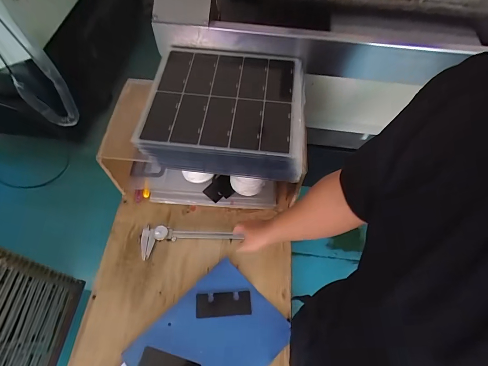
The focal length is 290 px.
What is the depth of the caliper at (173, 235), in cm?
76.6
